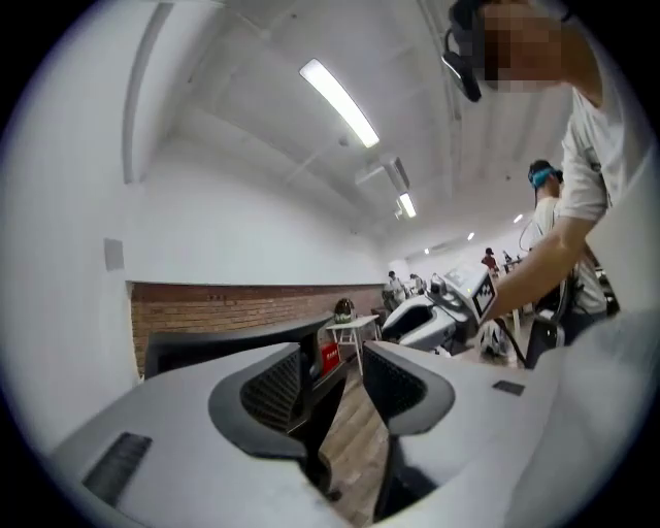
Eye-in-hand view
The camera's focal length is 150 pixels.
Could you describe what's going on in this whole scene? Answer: This is a fisheye view of a bright indoor room with white walls, a low stretch of brick, wood-look flooring and strip lights on the ceiling. A person in a white shirt reaches in from the right beside a white and grey handheld device with a black-and-white square marker. Black chairs, a small white table and several other people are visible further back.
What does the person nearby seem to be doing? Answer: They seem to be handling a white and grey gripper-like device, though the exact task isn't clear.
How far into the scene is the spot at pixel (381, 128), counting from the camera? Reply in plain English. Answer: Estimated at 2.07m.
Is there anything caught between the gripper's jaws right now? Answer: No, nothing appears to be held.
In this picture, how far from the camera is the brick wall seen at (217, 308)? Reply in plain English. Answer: Its depth is about 1.35m.
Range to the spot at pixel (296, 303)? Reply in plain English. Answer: Maybe 2.23m.
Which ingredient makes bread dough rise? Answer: Yeast
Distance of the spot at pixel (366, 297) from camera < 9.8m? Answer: yep
